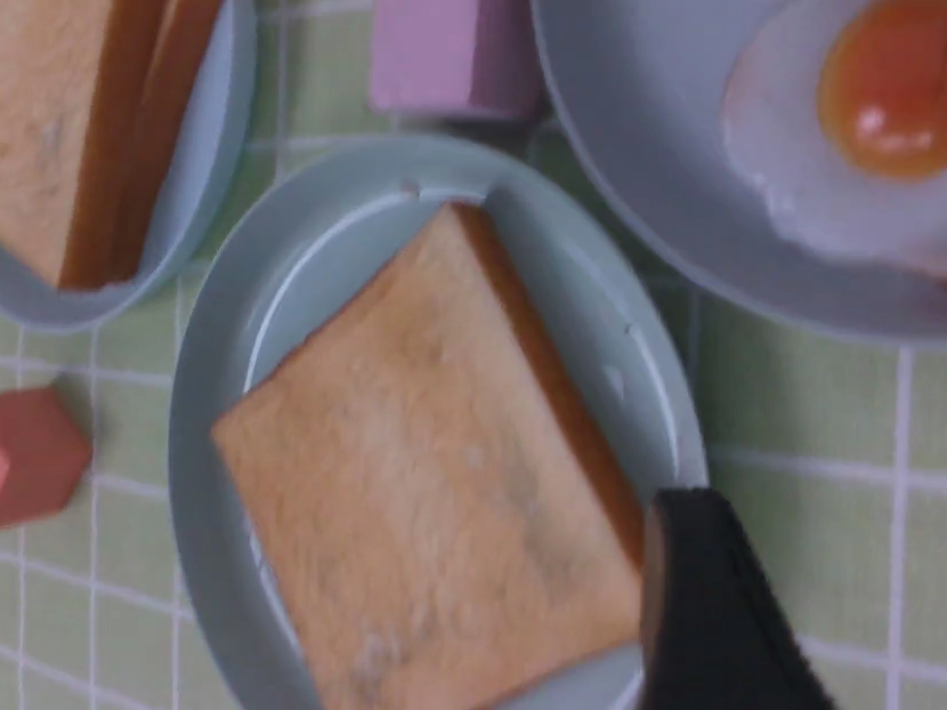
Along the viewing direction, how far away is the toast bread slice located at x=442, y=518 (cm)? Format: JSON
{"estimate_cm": 28.0}
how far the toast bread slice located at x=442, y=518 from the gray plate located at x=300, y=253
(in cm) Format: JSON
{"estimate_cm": 10.2}
